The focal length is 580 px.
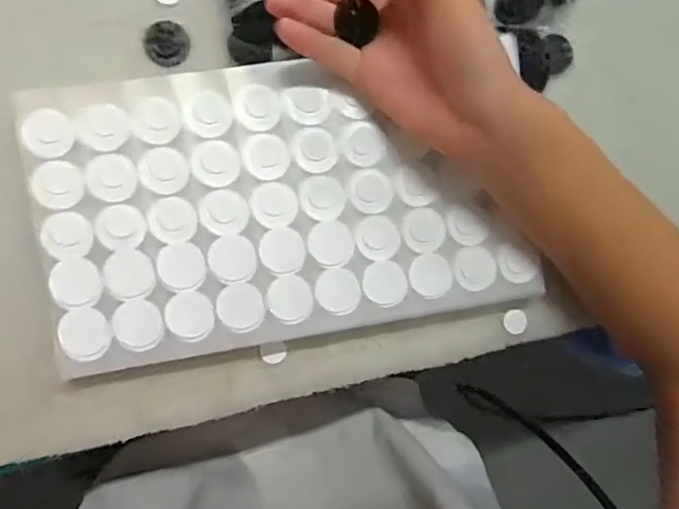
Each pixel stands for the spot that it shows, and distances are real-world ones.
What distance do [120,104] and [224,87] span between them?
2.32 inches

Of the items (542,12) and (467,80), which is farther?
(542,12)

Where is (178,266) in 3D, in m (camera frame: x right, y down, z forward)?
(-0.093, 0.007, 0.350)

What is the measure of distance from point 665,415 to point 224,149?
0.32 meters

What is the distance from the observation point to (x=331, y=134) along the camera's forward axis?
0.35 m

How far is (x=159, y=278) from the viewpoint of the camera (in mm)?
349

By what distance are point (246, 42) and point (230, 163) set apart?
7.8 centimetres

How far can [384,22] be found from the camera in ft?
1.09

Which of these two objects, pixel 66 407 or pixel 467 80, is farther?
pixel 66 407

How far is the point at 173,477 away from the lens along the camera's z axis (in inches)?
18.80

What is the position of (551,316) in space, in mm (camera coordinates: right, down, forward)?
(143, 42, 380)

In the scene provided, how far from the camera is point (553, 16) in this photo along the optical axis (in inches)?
14.75

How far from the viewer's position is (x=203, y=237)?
351 mm

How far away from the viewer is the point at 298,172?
35.3cm

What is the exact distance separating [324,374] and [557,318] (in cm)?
15.9

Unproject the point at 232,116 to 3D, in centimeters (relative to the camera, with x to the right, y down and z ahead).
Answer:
(-6.2, -8.1, 35.1)

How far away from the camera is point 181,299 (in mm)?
350

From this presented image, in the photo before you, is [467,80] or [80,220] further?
[80,220]

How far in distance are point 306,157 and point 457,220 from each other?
0.10 m

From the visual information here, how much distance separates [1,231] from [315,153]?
195 mm

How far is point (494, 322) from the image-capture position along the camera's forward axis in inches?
15.05
